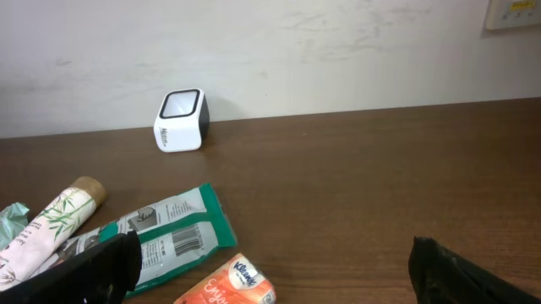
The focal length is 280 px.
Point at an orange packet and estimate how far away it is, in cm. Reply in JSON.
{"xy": [237, 285], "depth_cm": 23.3}
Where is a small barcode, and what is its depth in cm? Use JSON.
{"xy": [187, 236], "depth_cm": 31.7}
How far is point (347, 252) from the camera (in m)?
0.289
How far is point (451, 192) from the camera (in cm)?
34.4
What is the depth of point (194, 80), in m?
0.608
